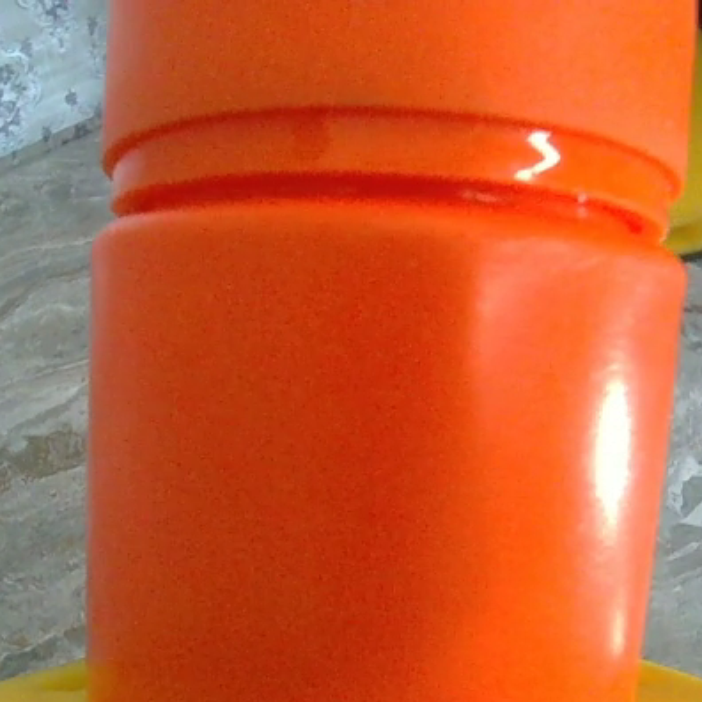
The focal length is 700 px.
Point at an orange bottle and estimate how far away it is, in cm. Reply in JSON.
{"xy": [387, 288], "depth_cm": 4.8}
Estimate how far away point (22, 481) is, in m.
0.340
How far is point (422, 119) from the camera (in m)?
0.049
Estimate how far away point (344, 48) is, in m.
0.048
